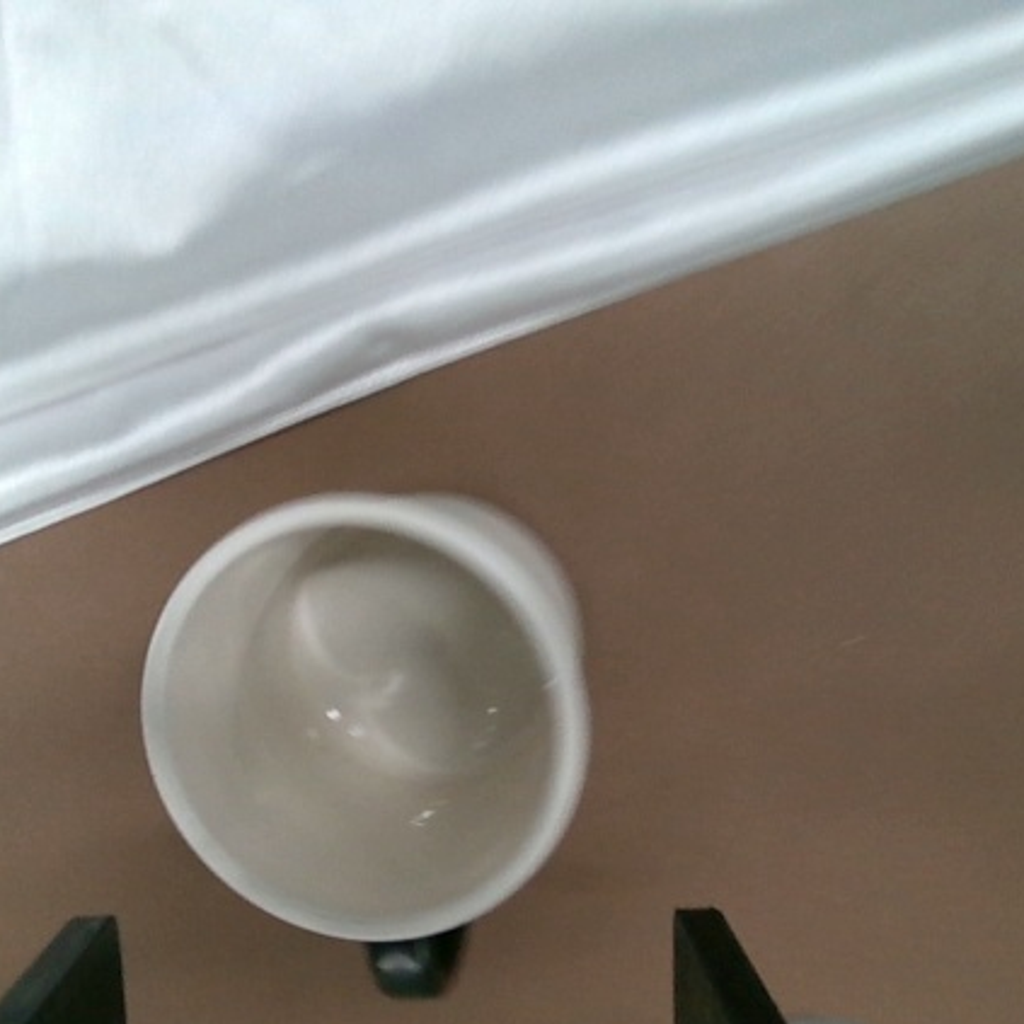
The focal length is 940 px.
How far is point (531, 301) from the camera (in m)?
0.251
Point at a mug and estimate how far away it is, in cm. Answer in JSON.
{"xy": [366, 712], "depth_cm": 27.9}
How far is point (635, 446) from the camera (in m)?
0.261
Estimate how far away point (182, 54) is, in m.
0.257
